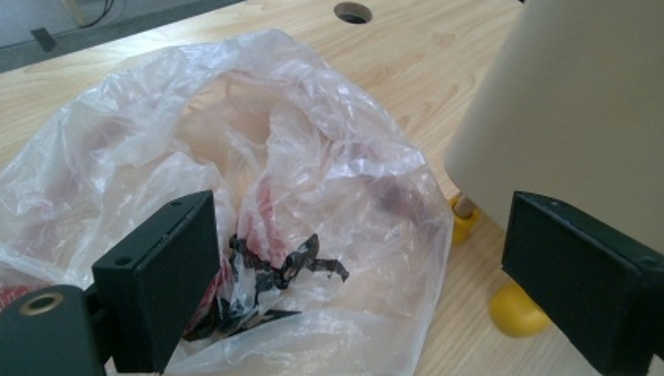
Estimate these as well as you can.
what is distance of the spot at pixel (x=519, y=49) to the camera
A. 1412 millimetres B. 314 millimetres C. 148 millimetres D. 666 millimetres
C
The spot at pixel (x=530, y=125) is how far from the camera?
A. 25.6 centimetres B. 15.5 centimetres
B
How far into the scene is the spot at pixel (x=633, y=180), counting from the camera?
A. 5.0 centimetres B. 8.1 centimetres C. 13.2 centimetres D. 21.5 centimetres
C
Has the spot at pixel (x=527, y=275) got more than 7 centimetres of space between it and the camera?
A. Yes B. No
A
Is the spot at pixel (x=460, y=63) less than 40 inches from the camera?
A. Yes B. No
A
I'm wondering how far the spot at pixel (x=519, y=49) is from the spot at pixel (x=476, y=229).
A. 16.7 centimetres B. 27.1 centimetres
A
